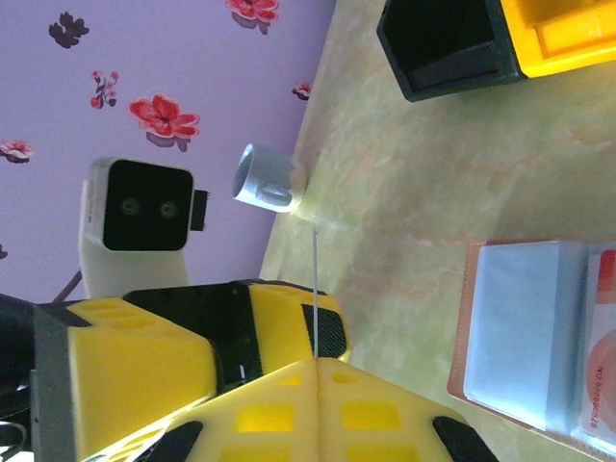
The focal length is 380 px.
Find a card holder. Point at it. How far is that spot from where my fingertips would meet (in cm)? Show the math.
Where the fingertips would meet: at (317, 378), depth: about 9.3 cm
Card holder: at (520, 332), depth: about 20.7 cm
Ahead = object depth - fingertip depth = 20.7 - 9.3 = 11.4 cm
Right of the fingertips: about 11.5 cm
Down from the fingertips: about 2.0 cm
Total distance = sqrt(ahead^2 + right^2 + down^2) = sqrt(11.4^2 + 11.5^2 + 2.0^2) = 16.3 cm
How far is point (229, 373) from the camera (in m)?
0.192
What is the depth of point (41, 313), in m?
0.117
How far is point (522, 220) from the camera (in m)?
0.236
